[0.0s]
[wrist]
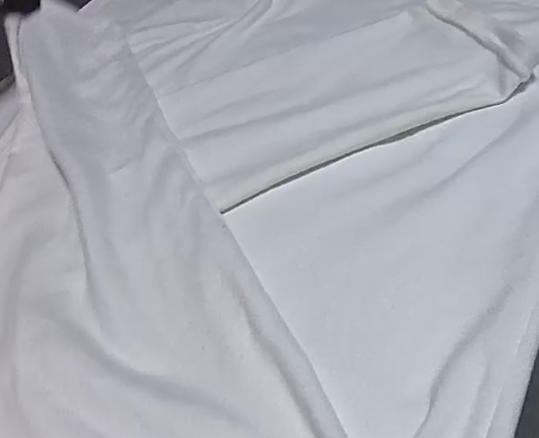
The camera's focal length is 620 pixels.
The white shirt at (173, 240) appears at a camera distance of 25 cm.
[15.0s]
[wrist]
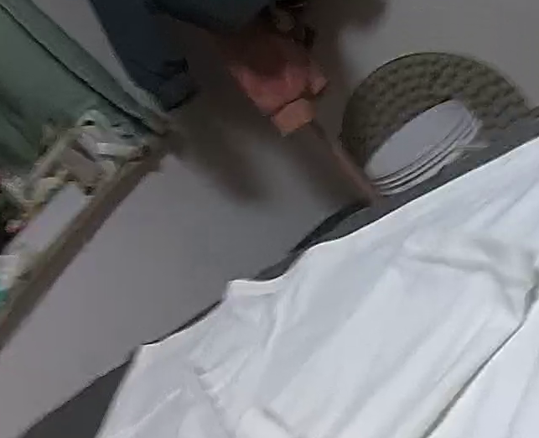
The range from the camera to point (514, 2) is 134 cm.
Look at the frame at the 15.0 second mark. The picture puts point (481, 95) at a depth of 145 cm.
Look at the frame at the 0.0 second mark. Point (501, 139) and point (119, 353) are 17 cm apart.
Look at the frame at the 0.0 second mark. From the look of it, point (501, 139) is 24 cm from the camera.
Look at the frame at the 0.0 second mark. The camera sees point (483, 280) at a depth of 19 cm.
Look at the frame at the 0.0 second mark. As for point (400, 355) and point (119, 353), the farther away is point (119, 353).
